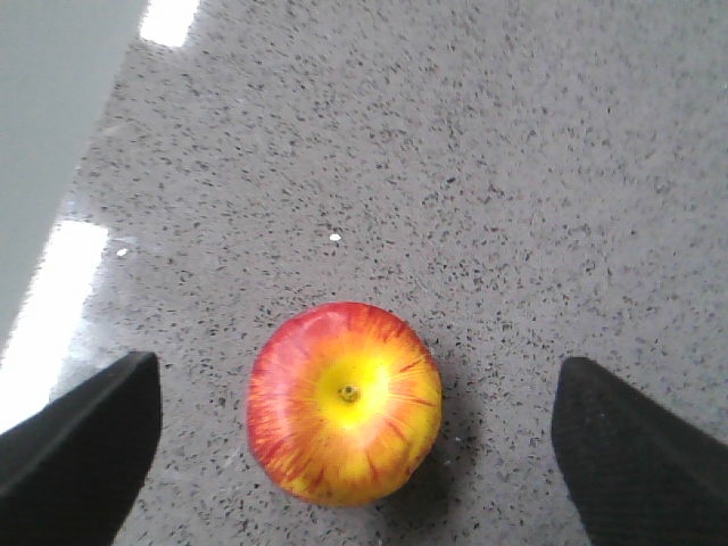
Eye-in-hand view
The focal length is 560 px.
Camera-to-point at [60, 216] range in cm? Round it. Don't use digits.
Twenty-seven centimetres.
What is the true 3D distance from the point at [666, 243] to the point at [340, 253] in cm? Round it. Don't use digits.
Seventeen centimetres.
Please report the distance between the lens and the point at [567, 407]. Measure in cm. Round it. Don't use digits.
Eleven centimetres.
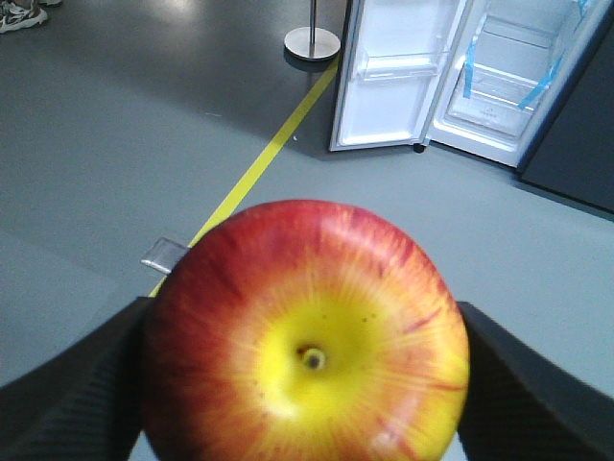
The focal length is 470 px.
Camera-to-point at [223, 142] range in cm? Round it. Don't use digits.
One hundred eighty-seven centimetres.
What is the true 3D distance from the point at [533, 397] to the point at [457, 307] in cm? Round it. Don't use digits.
Three centimetres.
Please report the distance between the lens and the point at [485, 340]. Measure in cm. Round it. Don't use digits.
Ten centimetres.
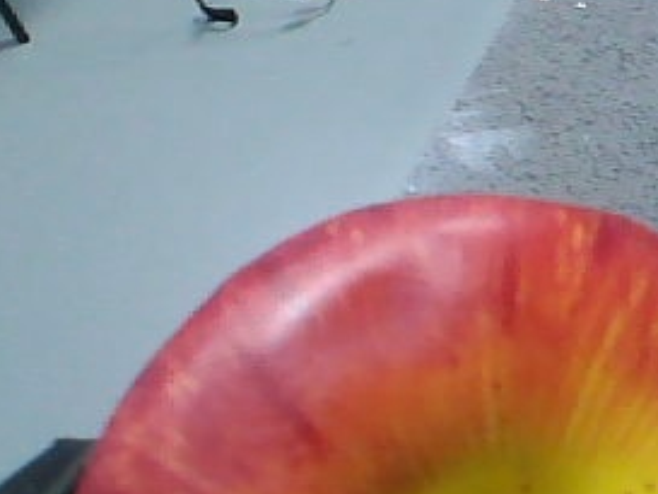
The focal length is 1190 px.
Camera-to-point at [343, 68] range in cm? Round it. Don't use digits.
One hundred ninety-one centimetres.
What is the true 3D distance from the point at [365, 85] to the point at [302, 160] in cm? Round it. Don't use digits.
Nineteen centimetres.
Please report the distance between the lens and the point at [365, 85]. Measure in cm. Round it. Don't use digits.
One hundred eighty-eight centimetres.
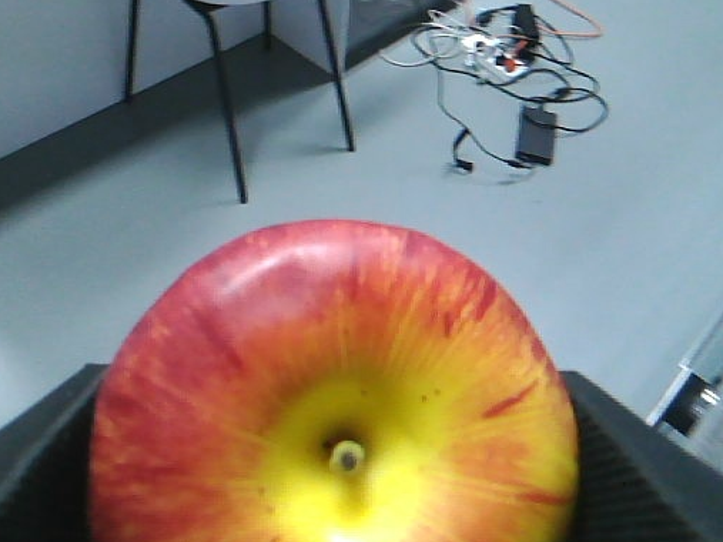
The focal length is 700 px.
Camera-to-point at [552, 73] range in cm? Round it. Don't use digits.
Two hundred eighteen centimetres.
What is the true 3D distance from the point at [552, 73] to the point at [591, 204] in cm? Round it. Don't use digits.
Fifty-five centimetres.
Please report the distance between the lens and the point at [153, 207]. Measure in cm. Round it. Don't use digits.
One hundred sixty-seven centimetres.
